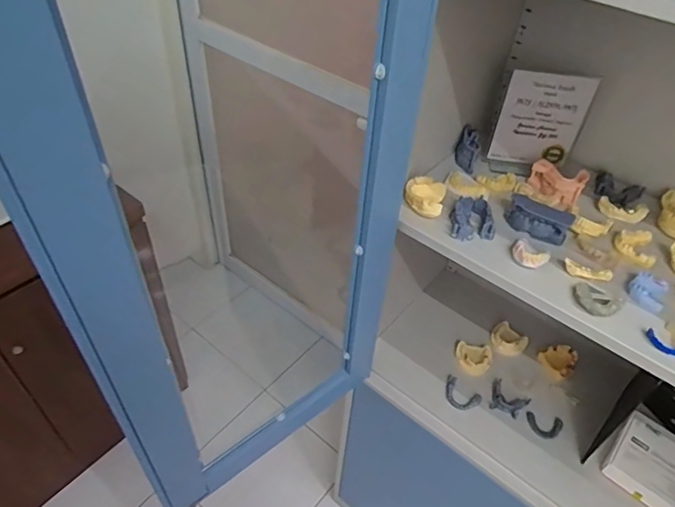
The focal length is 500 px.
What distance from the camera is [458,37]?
0.695 m

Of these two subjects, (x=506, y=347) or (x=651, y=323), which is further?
(x=506, y=347)

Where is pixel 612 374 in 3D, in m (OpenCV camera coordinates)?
(0.547, 0.239, 0.992)

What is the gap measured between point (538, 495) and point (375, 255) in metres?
0.543

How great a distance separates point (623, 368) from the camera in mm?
993

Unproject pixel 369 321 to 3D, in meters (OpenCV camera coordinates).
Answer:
(0.056, 0.117, 0.865)

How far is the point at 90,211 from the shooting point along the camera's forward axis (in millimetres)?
490

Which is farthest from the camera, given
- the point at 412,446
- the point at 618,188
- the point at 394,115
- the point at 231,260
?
the point at 231,260

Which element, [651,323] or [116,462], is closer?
[651,323]

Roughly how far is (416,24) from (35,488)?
1.585 metres

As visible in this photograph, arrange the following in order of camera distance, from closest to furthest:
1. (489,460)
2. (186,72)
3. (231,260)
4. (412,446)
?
1. (489,460)
2. (412,446)
3. (186,72)
4. (231,260)

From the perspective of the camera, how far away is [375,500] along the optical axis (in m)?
1.401

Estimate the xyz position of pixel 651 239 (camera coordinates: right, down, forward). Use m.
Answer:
(0.459, -0.020, 0.729)

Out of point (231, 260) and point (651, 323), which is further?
point (231, 260)

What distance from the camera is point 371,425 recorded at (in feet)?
4.630

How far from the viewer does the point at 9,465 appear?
134.5 centimetres

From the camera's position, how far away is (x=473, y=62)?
2.488 ft

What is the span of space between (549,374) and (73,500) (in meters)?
1.393

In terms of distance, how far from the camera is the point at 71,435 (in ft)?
4.703

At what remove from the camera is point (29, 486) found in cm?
141.5

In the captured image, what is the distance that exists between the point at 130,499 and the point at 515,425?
3.849 ft

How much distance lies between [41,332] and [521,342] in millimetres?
1064

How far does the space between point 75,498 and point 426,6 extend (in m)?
1.640
